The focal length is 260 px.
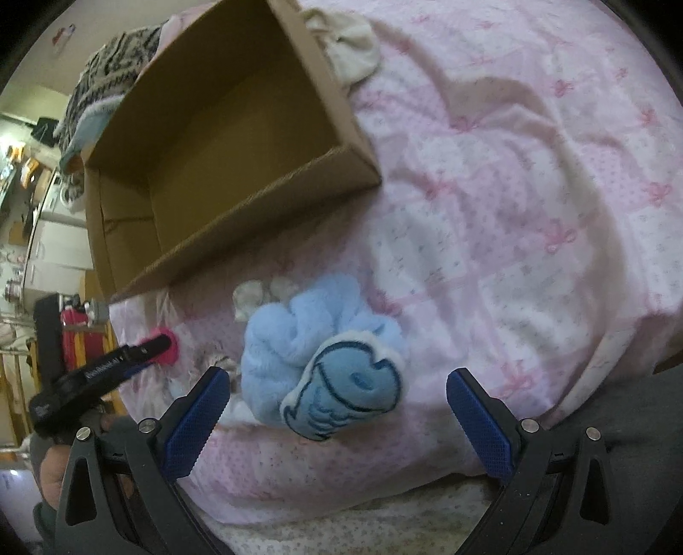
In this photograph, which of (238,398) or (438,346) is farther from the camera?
(238,398)

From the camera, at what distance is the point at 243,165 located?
0.212m

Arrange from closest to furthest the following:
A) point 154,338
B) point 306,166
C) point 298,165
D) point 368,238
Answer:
point 306,166
point 368,238
point 298,165
point 154,338

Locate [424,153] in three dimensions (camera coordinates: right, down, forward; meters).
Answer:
(0.062, -0.104, 0.163)

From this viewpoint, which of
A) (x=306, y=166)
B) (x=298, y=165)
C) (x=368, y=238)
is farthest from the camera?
(x=298, y=165)

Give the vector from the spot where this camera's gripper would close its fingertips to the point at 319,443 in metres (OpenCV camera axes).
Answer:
(-0.014, 0.057, 0.020)

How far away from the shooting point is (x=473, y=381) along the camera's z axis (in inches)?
3.63

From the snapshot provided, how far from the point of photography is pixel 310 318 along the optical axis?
124 millimetres

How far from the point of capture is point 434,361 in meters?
0.135

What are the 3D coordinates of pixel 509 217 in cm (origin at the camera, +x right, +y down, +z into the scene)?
(10.4, -4.8, 13.1)

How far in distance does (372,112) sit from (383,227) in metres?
0.122

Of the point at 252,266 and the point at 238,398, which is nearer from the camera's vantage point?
the point at 238,398

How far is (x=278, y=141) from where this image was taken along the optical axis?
19.6 cm

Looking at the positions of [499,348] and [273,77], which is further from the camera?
[273,77]

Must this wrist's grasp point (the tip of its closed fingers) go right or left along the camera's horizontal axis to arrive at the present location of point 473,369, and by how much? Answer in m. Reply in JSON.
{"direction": "right", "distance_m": 0.073}

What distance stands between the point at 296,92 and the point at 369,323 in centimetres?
21.0

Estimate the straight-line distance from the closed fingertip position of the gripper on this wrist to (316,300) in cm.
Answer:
3.7

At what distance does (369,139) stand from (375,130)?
1.1cm

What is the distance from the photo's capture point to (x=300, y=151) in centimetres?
19.2

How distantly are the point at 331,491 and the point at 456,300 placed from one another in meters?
0.153

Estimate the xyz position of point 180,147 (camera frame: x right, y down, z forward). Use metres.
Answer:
(-0.189, -0.178, 0.234)

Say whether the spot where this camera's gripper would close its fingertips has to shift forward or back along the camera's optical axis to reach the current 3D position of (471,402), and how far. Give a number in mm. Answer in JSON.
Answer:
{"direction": "back", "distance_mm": 46}

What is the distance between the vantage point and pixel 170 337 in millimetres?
242

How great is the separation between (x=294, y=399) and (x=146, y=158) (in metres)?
0.346

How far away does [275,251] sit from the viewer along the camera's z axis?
20.3 centimetres

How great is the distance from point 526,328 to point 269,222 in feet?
0.591

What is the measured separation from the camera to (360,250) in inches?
6.62
